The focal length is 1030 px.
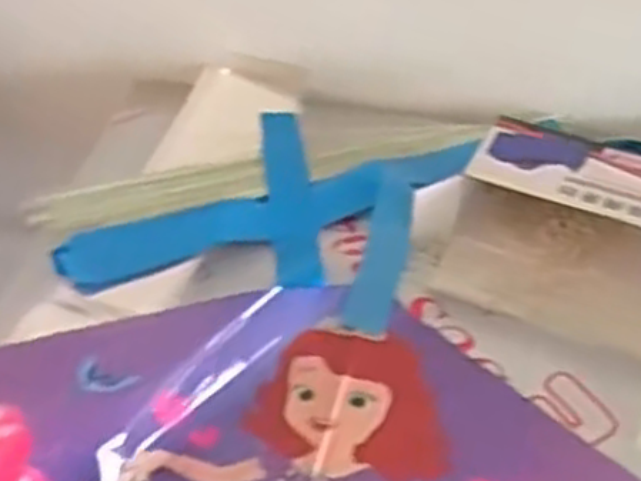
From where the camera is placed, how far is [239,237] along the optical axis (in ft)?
3.112

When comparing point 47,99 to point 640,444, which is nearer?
point 640,444

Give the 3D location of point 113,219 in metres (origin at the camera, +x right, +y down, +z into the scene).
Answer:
(-0.190, -0.020, 0.935)

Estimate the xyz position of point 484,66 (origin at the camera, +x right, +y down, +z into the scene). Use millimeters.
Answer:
(233, -248, 1469)

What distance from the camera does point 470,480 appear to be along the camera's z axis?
2.573ft

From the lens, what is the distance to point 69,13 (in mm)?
1303

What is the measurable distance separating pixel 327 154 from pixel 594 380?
33.2 centimetres

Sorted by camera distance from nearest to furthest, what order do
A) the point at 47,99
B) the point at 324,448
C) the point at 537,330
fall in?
the point at 324,448, the point at 537,330, the point at 47,99

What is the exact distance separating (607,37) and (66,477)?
3.327ft

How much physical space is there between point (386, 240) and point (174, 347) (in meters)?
0.227

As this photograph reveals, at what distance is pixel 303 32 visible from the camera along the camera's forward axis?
4.659 feet

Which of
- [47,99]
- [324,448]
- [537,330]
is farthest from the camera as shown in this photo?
[47,99]

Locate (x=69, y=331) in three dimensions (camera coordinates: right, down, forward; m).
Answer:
(-0.200, 0.072, 0.808)

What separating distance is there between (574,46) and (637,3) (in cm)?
9.9

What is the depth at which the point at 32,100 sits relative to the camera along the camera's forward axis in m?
1.331

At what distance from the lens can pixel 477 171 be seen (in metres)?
0.937

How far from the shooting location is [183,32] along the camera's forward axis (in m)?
1.360

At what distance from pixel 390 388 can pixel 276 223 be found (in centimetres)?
20.4

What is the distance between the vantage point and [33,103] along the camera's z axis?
1.335 m

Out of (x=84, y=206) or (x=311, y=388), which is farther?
(x=84, y=206)

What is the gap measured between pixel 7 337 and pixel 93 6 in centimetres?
60.8

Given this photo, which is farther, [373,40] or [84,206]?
[373,40]

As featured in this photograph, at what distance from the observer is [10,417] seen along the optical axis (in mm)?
764
